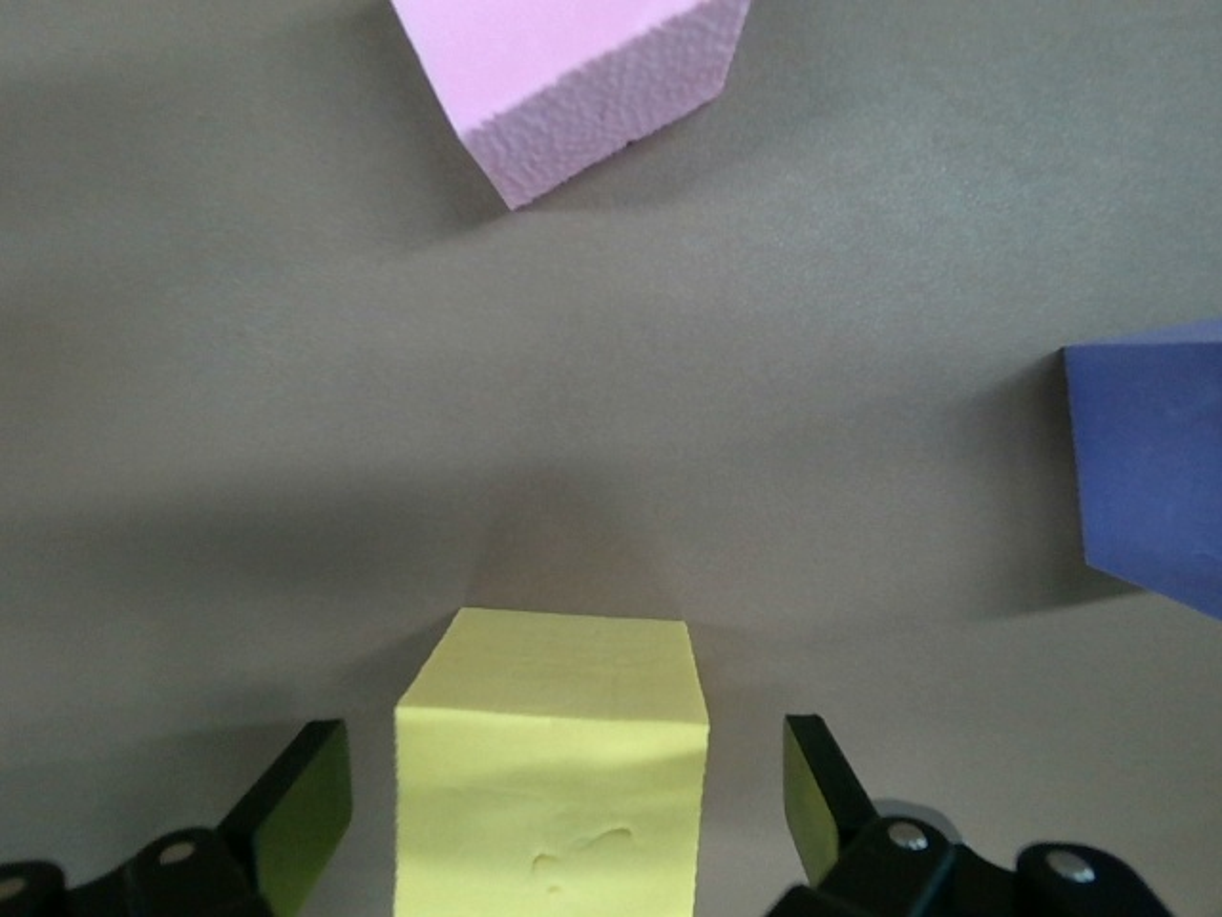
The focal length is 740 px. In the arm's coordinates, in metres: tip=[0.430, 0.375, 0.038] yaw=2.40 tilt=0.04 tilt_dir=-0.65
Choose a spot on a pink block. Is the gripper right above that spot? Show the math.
Pink block: pixel (545, 85)
Spot straight below the gripper: (566, 730)
Offset right in the picture ≈ 0.001 m
Offset up in the picture ≈ 0.128 m
Picture right, in the arm's axes = (cos(yaw), sin(yaw)) = (cos(2.40), sin(2.40)) = (-0.737, 0.675)
Picture up, in the arm's axes = (-sin(yaw), cos(yaw)) = (-0.675, -0.737)
Move = offset right · picture right + offset up · picture up = 0.001 · (-0.737, 0.675) + 0.128 · (-0.675, -0.737) = (-0.087, -0.094) m
Target = tip + move = (0.430, 0.375) + (-0.087, -0.094) = (0.343, 0.281) m
Distance to move = √((-0.087)² + (-0.094)²) = 0.128 m
Lined up (within 0.02 m)? 0.128 ≥ 0.02, so no
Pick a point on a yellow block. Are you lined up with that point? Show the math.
Yellow block: pixel (554, 730)
Spot straight below the gripper: (566, 730)
Offset right in the picture ≈ 0.000 m
Offset up in the picture ≈ 0.009 m
Picture right, in the arm's axes = (cos(yaw), sin(yaw)) = (cos(2.40), sin(2.40)) = (-0.737, 0.675)
Picture up, in the arm's axes = (-sin(yaw), cos(yaw)) = (-0.675, -0.737)
Move = offset right · picture right + offset up · picture up = 0.000 · (-0.737, 0.675) + 0.009 · (-0.675, -0.737) = (-0.006, -0.007) m
Target = tip + move = (0.430, 0.375) + (-0.006, -0.007) = (0.424, 0.368) m
Distance to move = √((-0.006)² + (-0.007)²) = 0.009 m
Lined up (within 0.02 m)? 0.009 < 0.02, so yes
